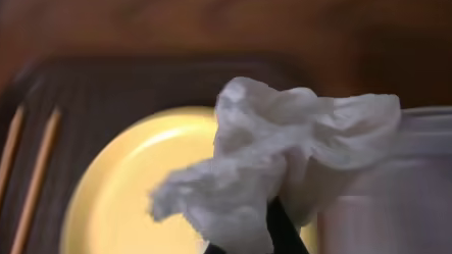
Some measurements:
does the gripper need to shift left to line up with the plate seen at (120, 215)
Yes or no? Yes
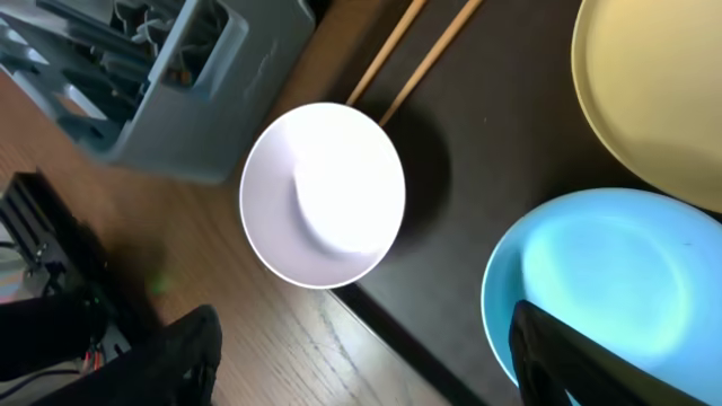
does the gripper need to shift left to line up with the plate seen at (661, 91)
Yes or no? No
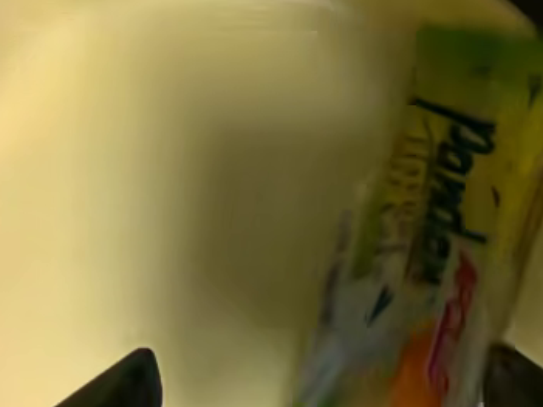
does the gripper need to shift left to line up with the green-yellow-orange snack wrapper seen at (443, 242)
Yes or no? No
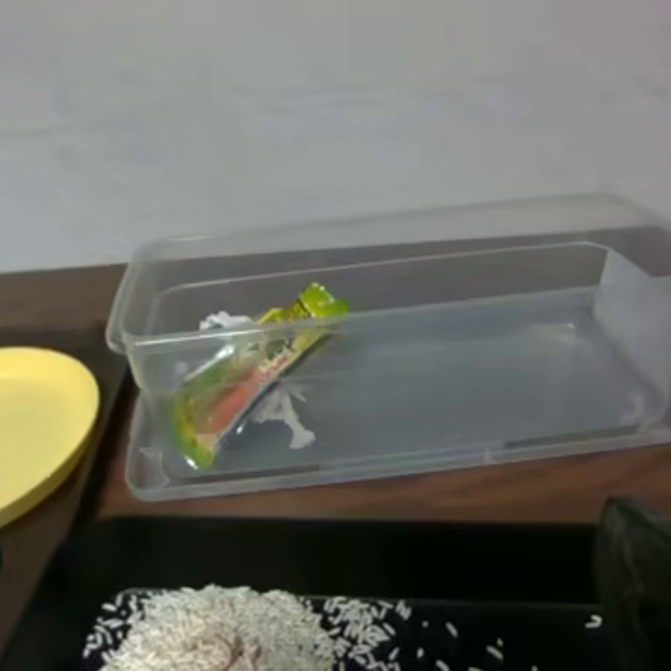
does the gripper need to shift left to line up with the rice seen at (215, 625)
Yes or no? Yes
